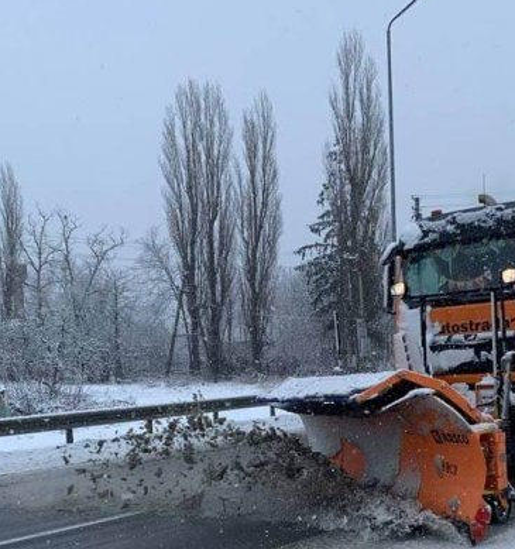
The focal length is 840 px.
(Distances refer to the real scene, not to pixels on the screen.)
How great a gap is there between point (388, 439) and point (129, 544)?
2395mm

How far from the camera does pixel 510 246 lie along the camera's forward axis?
8432mm

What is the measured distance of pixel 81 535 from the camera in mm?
7595

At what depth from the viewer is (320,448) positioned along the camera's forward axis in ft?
25.7

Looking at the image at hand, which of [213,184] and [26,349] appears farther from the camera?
[213,184]

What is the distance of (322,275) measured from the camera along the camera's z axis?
39.0 m

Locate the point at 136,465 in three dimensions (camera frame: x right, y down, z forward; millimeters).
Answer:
(-1459, 2294, 10092)

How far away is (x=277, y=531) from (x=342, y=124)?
2938 cm

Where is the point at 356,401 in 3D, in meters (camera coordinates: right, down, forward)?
(0.73, 0.94, 6.18)

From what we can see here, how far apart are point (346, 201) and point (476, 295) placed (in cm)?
2670

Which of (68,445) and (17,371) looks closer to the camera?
(68,445)

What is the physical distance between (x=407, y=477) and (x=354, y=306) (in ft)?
90.1

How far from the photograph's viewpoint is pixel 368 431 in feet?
24.0

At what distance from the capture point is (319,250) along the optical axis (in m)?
39.4

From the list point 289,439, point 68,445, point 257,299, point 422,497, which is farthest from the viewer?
point 257,299

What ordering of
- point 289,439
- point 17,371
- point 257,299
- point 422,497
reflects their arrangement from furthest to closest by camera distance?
point 257,299 > point 17,371 > point 289,439 > point 422,497

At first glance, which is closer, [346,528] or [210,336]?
[346,528]

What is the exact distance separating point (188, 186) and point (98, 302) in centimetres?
706

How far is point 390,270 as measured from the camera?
942 centimetres

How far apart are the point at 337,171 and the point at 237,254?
6.63m

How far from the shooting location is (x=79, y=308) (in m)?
34.9

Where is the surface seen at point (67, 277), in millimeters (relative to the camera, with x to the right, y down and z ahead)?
(-9842, 171, 44160)

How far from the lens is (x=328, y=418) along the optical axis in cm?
762
